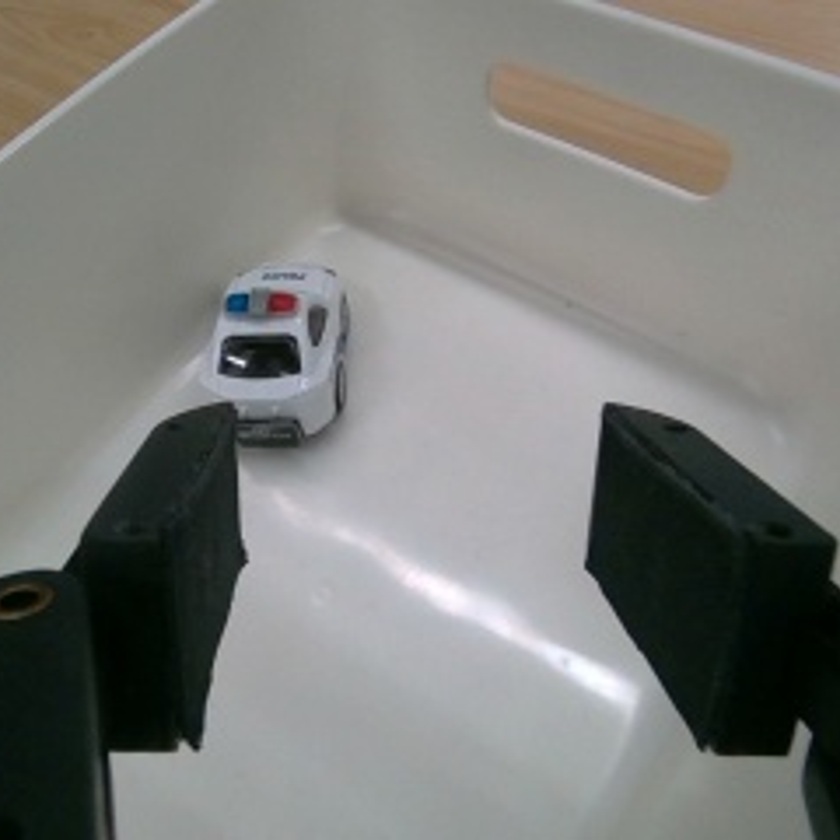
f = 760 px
Query: Determine whether the toy police car is wider than 10 cm. (yes/no)
Result: no
Query: Determine the distance from the toy police car @ (278, 348) to the white plastic bin @ (813, 309). Round it.
Result: 14 cm
Query: The toy police car: how long? Round it.
Result: 6 cm
Query: What's the distance from my viewpoint to the toy police car? Round it.
Result: 22 cm
